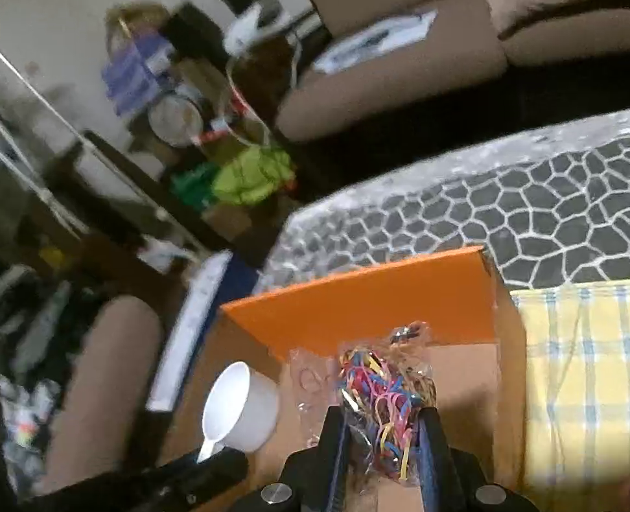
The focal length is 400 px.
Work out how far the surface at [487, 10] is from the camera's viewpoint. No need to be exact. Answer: 767 mm.
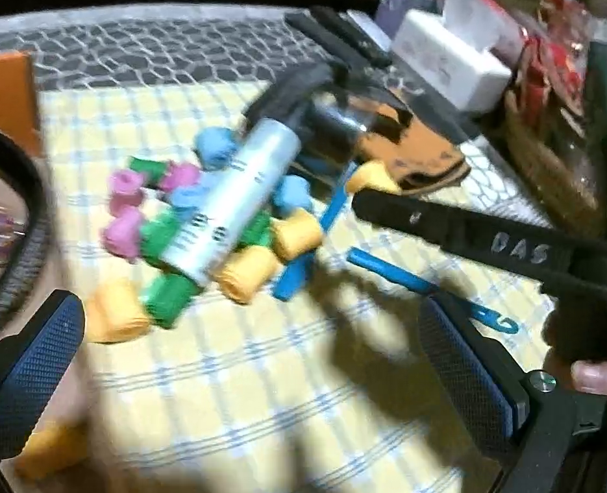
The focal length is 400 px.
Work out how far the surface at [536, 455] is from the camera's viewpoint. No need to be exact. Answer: 60 mm.
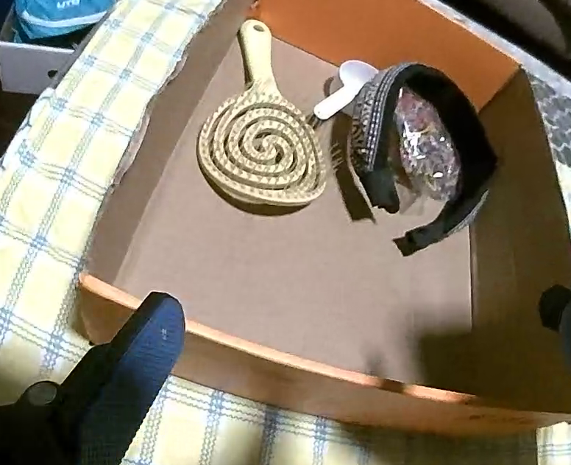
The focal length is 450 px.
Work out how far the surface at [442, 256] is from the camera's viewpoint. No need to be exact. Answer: 321 mm.
